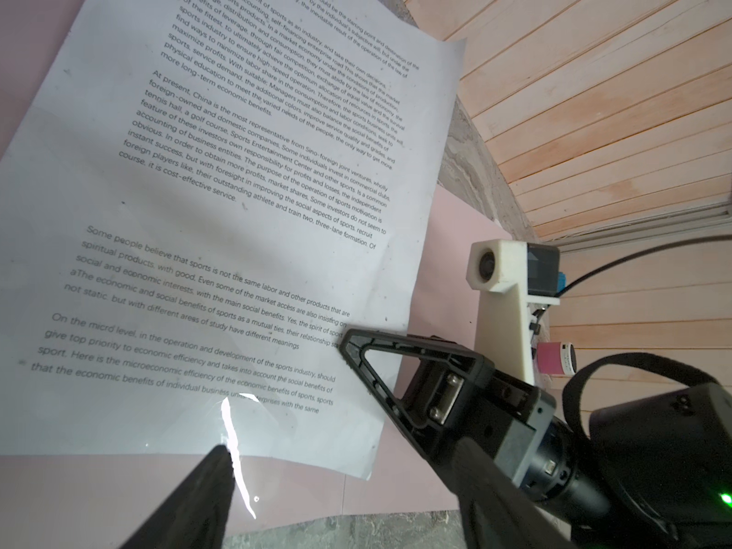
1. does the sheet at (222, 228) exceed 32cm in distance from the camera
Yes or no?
No
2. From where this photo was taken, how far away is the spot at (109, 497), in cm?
12.2cm
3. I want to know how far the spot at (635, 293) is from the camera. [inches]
30.5in
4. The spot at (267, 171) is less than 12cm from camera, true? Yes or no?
No
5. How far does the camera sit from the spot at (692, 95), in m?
0.544m
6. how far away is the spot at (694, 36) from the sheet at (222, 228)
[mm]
682mm
